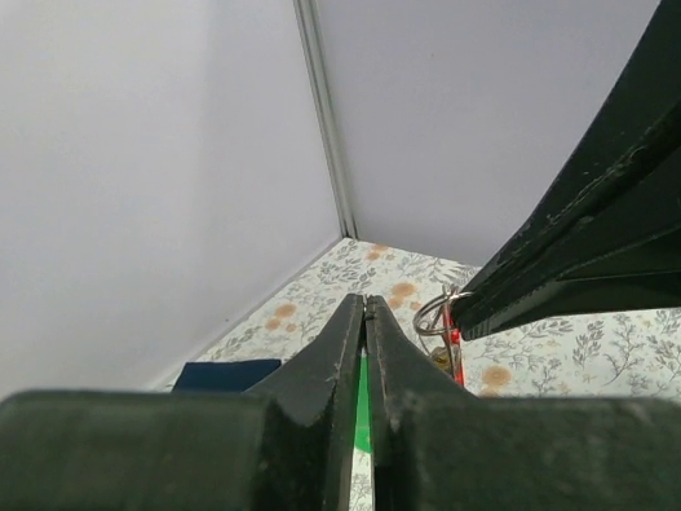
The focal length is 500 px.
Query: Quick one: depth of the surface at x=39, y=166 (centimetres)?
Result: 64.5 cm, roughly.
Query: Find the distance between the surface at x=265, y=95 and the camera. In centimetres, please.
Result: Roughly 90.6 cm from the viewpoint.
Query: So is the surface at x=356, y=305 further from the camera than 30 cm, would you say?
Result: Nope
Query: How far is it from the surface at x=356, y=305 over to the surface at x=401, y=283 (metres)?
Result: Looks like 0.810 m.
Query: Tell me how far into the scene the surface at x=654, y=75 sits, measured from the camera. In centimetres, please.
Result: I'd say 10.7 cm.
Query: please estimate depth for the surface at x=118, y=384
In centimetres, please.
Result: Roughly 79.6 cm.
